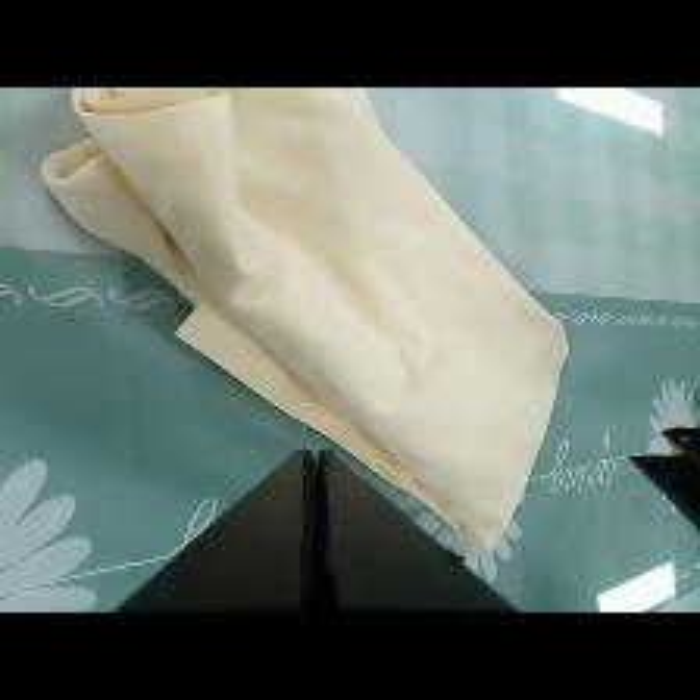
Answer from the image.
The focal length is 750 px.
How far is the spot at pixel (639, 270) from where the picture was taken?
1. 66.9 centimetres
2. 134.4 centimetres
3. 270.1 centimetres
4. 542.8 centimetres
1.
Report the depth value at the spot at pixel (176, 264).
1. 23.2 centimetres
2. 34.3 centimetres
2.
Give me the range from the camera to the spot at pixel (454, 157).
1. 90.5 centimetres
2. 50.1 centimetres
2.
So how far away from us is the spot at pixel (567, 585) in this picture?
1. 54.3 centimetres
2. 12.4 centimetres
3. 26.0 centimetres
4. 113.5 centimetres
1.
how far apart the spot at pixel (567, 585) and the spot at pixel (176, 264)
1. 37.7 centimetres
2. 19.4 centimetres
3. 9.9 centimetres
1.
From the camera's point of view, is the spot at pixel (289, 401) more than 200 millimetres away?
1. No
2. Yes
2.
